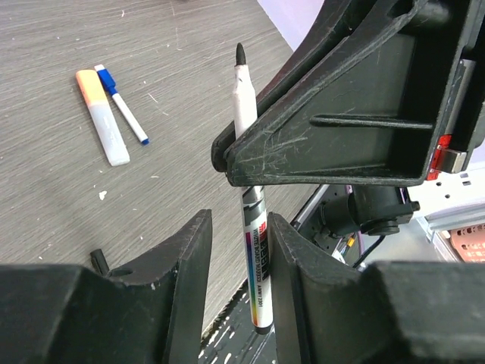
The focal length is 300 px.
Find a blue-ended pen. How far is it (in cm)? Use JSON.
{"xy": [108, 83], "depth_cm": 35.6}
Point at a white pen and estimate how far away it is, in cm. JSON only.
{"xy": [253, 205], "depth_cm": 11.7}
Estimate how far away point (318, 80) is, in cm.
10.1
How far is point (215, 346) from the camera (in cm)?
33.5
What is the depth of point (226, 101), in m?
0.477
